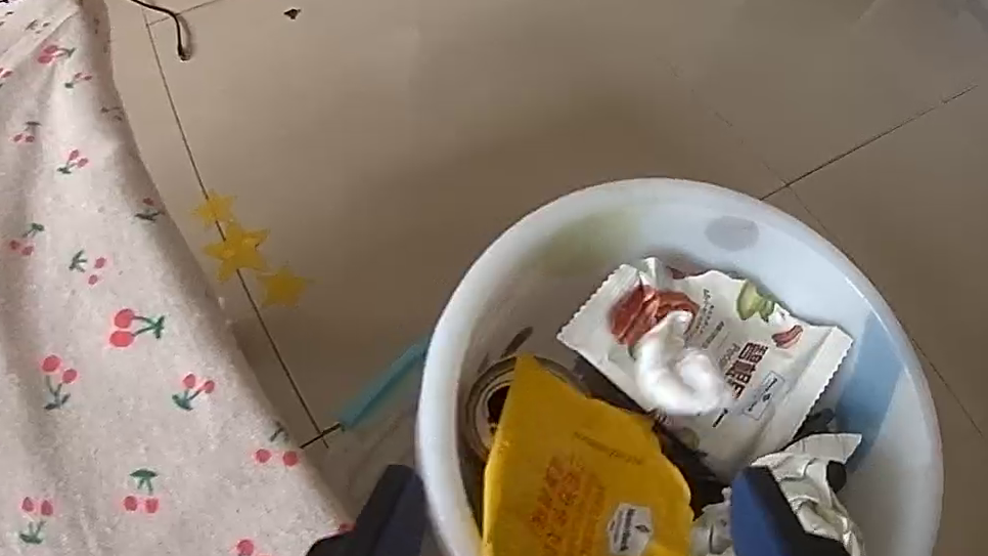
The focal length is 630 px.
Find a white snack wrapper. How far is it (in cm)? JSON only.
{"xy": [774, 359], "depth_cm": 25.2}
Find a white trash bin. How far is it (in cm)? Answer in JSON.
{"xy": [547, 263], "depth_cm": 22.1}
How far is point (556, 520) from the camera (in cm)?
16.9
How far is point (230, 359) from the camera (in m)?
0.154
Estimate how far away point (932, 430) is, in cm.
21.0
